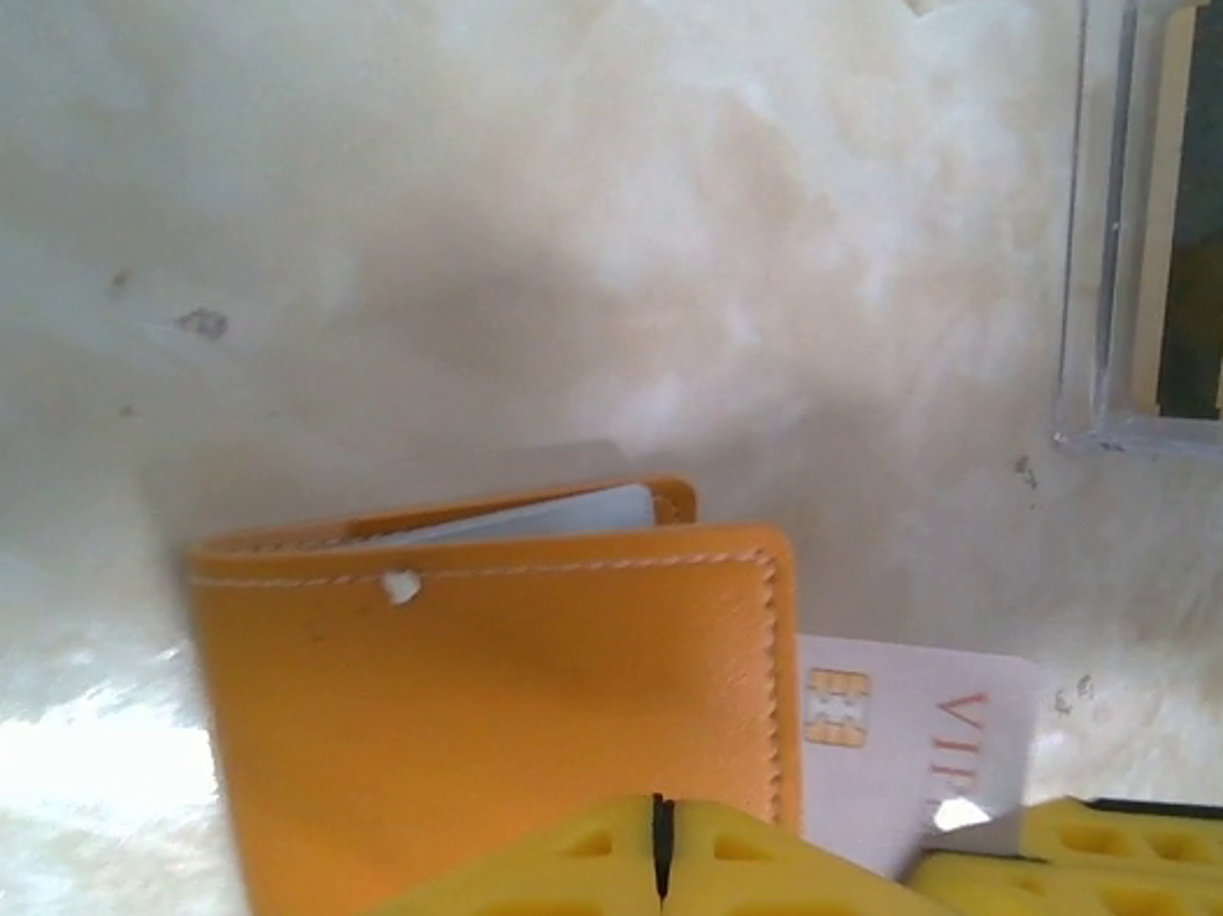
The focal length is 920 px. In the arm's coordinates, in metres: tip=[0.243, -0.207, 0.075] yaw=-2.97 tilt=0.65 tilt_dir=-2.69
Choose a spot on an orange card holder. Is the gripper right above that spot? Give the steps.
Orange card holder: at (487, 691)
Where the gripper would land: (543, 742)
Gap right in the image ≈ -0.005 m
Gap up in the image ≈ 0.006 m
Image right, in the arm's axes = (cos(yaw), sin(yaw)) = (cos(-2.97), sin(-2.97)) = (-0.985, -0.171)
Image up, in the arm's axes = (-sin(yaw), cos(yaw)) = (0.171, -0.985)
Move = gap right × image right + gap up × image up = -0.005 × (-0.985, -0.171) + 0.006 × (0.171, -0.985) = (0.006, -0.005) m
Goal = tip + move = (0.243, -0.207) + (0.006, -0.005) = (0.249, -0.212) m
Length of the move = √(0.006² + (-0.005)²) = 0.008 m
Lined up (within 0.02 m)? 0.008 < 0.02, so yes
